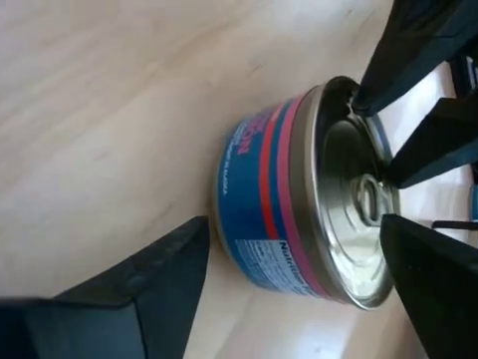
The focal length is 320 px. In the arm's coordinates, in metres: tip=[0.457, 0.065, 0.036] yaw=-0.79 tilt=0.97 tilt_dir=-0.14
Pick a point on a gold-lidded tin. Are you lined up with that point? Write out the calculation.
Gold-lidded tin: at (304, 197)
Where the gripper would land, going straight down: (291, 233)
Offset right in the picture ≈ -0.006 m, ignoring height (the point only appears right of the landing spot because of the viewpoint)
Offset up in the picture ≈ 0.011 m
Picture right, in the arm's axes = (cos(yaw), sin(yaw)) = (cos(-0.79), sin(-0.79)) = (0.704, -0.710)
Picture up, in the arm's axes = (-sin(yaw), cos(yaw)) = (0.710, 0.704)
Move = offset right · picture right + offset up · picture up = -0.006 · (0.704, -0.710) + 0.011 · (0.710, 0.704) = (0.004, 0.012) m
Goal = tip + move = (0.457, 0.065) + (0.004, 0.012) = (0.461, 0.077) m
Length of the move = √(0.004² + 0.012²) = 0.013 m
Lined up (within 0.02 m)? 0.013 < 0.02, so yes
